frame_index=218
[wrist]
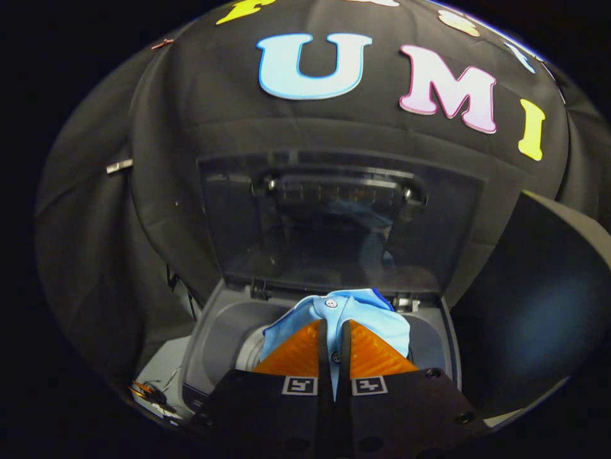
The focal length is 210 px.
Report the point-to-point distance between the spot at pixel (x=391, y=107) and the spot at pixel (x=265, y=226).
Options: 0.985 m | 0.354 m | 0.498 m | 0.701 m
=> 0.498 m
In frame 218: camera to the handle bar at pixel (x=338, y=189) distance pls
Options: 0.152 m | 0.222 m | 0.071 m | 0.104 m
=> 0.222 m
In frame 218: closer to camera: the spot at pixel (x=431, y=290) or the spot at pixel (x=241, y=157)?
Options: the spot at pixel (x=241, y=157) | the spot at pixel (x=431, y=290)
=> the spot at pixel (x=241, y=157)
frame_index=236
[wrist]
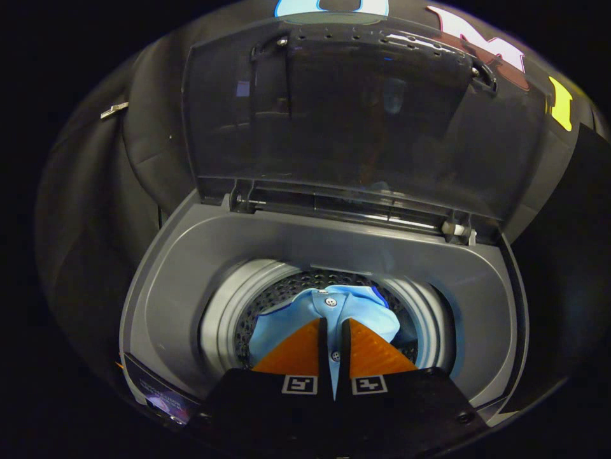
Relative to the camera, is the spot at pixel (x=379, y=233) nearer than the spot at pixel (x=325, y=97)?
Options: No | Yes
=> No
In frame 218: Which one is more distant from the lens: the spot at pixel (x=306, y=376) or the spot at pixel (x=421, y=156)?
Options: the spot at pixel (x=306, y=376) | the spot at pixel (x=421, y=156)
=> the spot at pixel (x=421, y=156)
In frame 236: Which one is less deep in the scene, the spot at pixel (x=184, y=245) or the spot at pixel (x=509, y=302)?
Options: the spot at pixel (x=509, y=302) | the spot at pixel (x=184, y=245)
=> the spot at pixel (x=509, y=302)
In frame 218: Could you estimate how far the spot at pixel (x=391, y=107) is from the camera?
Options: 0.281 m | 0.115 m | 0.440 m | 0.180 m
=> 0.440 m
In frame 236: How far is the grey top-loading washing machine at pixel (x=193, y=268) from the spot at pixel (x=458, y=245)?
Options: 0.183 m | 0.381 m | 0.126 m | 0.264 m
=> 0.264 m
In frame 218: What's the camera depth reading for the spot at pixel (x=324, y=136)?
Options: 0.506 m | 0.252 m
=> 0.506 m
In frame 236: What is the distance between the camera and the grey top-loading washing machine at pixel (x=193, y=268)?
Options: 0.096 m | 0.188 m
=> 0.188 m
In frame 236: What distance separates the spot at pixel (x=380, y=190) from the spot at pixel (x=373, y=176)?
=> 0.016 m.
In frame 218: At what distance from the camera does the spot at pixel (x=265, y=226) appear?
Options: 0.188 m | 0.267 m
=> 0.267 m
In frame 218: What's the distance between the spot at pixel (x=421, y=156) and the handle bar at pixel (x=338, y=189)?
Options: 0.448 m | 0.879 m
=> 0.448 m
